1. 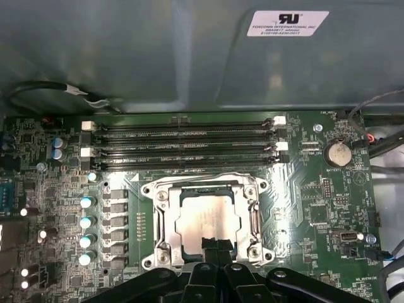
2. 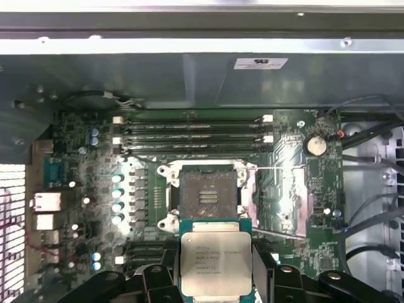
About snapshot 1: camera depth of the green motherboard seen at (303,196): 20.9cm
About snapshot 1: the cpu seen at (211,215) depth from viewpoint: 19.4cm
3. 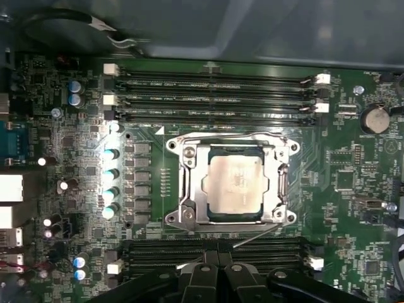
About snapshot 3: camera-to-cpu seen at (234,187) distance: 18.7cm
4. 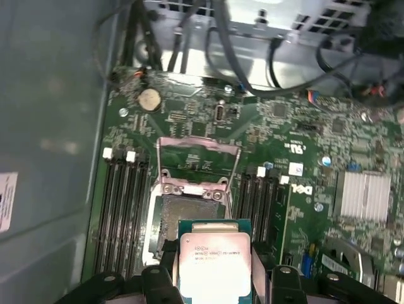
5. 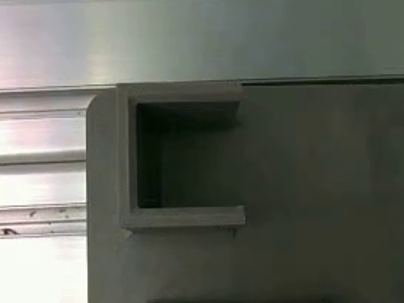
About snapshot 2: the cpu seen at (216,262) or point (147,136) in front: the cpu seen at (216,262)
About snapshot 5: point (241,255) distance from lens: 18.7cm
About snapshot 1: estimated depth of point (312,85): 17.2cm
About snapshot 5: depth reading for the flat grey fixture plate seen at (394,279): 18.7cm
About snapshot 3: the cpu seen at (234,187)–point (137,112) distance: 9.0cm
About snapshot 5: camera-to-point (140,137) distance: 16.1cm
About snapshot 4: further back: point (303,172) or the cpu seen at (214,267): point (303,172)
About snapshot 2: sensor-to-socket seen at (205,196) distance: 25.7cm
